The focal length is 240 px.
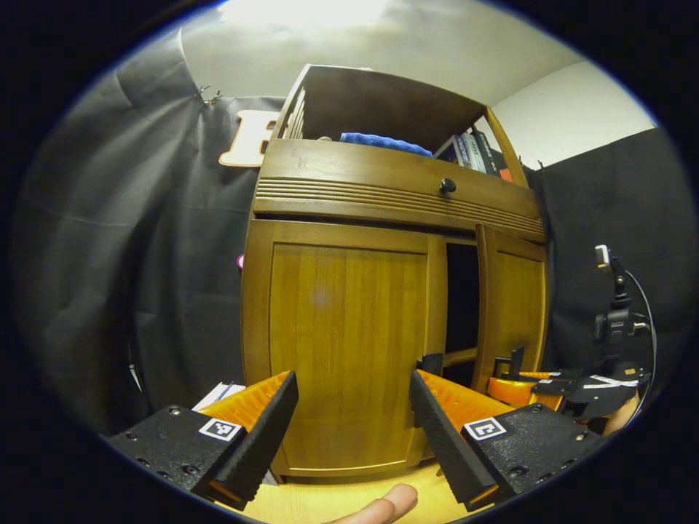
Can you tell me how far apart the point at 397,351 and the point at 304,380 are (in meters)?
0.126

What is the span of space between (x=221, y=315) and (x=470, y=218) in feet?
2.146

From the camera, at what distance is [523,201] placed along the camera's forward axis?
365 mm

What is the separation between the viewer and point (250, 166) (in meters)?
0.629

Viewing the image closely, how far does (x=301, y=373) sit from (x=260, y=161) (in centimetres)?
68.7

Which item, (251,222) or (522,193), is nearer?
(251,222)

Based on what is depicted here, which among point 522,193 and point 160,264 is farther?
point 160,264

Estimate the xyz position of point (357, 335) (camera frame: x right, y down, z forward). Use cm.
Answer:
(0.9, 10.2, 27.0)

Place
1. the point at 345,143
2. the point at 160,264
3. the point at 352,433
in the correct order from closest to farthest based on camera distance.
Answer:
the point at 352,433
the point at 345,143
the point at 160,264

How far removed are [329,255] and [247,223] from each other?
45.7 centimetres

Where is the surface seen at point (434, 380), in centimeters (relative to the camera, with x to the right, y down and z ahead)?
(5.4, 8.5, 12.3)

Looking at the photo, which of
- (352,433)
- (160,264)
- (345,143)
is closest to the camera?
(352,433)

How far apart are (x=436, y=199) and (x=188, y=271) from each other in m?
0.648

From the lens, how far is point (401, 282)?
0.956ft

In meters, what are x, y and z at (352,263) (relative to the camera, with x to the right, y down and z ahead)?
(0.003, 0.001, 0.281)

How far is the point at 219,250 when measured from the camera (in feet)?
1.940

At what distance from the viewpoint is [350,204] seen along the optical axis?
29.1cm

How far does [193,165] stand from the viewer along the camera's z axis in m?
0.567

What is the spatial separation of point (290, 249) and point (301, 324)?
101 mm

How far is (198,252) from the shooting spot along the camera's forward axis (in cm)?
56.7

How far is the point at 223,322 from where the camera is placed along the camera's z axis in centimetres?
57.3

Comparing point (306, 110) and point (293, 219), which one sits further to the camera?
point (306, 110)

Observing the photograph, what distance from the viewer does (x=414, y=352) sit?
28.0cm
